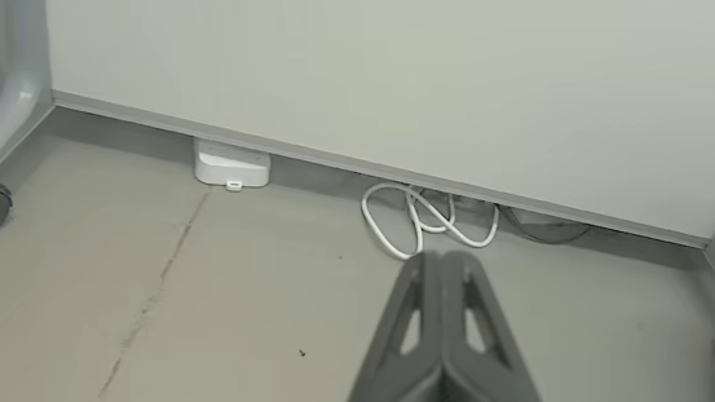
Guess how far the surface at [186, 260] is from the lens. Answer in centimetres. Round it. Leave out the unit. 74
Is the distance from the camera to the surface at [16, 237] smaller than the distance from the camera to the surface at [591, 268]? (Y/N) Y
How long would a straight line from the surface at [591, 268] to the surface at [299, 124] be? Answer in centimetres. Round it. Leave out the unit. 46
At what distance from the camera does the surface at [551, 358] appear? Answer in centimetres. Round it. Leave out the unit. 73
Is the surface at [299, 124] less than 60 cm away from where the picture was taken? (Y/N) N
